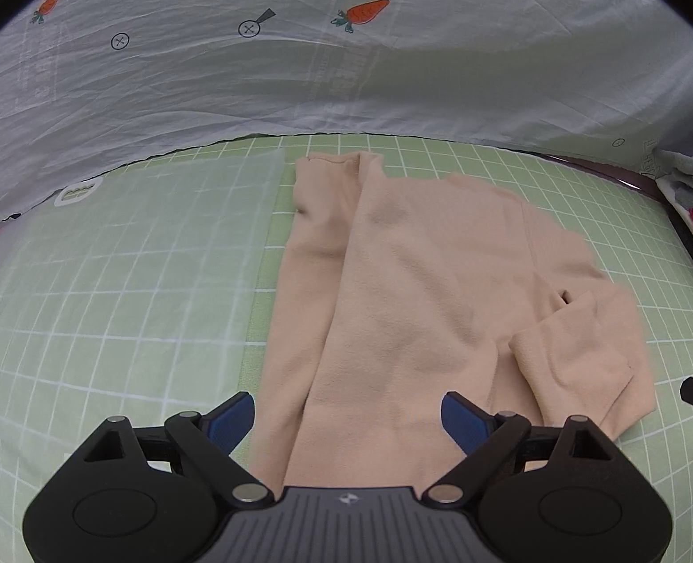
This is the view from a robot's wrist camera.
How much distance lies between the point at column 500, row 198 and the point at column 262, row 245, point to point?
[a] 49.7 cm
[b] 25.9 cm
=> [b]
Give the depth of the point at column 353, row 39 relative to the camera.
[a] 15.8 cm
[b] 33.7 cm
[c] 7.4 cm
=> [b]
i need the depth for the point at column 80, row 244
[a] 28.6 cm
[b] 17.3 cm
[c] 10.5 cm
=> [a]
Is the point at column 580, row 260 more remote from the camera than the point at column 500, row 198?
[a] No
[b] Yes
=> [a]
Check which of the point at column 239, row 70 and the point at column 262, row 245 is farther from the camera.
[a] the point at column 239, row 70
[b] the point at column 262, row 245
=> [a]
